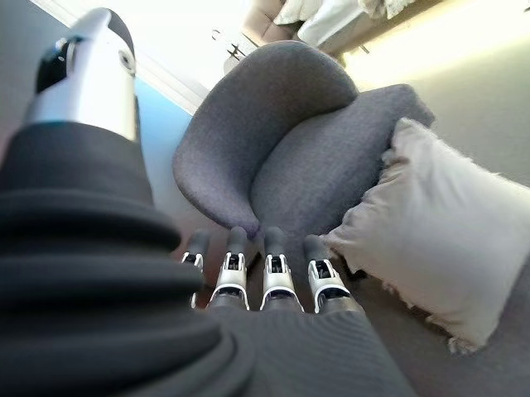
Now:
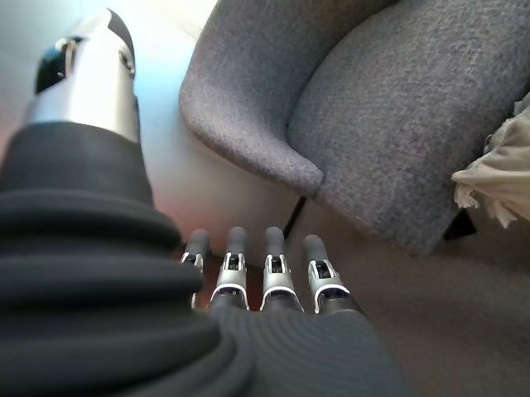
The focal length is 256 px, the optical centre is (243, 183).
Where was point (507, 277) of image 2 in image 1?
[376, 311]
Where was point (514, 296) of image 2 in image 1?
[378, 325]
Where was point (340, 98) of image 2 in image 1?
[280, 173]
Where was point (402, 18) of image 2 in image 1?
[317, 129]
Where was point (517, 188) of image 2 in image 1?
[347, 249]
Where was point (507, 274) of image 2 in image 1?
[376, 309]
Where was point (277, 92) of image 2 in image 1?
[246, 157]
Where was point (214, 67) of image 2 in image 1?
[201, 136]
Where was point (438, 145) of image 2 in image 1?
[310, 218]
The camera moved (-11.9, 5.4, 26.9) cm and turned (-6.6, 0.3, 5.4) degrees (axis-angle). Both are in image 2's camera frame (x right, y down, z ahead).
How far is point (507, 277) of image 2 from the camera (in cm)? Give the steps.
In image 1: (376, 311)
Lens distortion: small
With the camera's turn undone = (376, 311) rotated by (6.6, -0.3, -5.4) degrees = (378, 264)
Parallax in x = 378 − 507 = -129 px
Pixels from centre = 378 − 243 = 135 px
Depth = (focal length × move right − pixels from centre × move ahead) ÷ parallax = (256 × (-11.9) − 135 × 26.9) ÷ (-129) = (-3046.4 − 3631.5) ÷ (-129) = -6677.9 ÷ (-129) = 51.8 cm
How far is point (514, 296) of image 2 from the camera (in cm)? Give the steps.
In image 1: (378, 325)
Lens distortion: small
With the camera's turn undone = (378, 325) rotated by (6.6, -0.3, -5.4) degrees = (380, 276)
Parallax in x = 380 − 514 = -134 px
Pixels from centre = 380 − 243 = 137 px
Depth = (focal length × move right − pixels from centre × move ahead) ÷ parallax = (256 × (-11.9) − 137 × 26.9) ÷ (-134) = (-3046.4 − 3685.3) ÷ (-134) = -6731.7 ÷ (-134) = 50.2 cm
